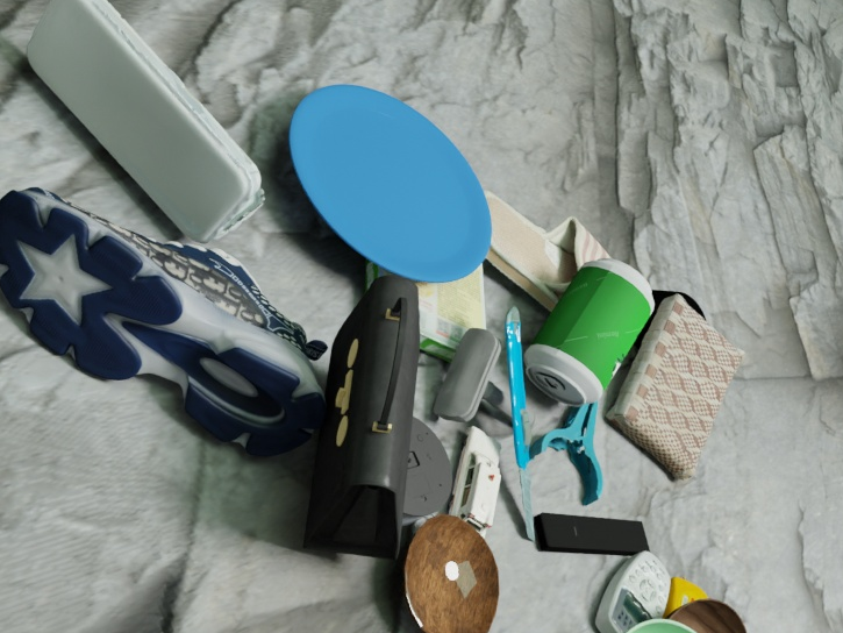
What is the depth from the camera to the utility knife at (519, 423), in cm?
98.6
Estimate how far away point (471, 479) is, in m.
0.933
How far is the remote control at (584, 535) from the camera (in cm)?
104.3
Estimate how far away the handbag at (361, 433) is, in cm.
76.9
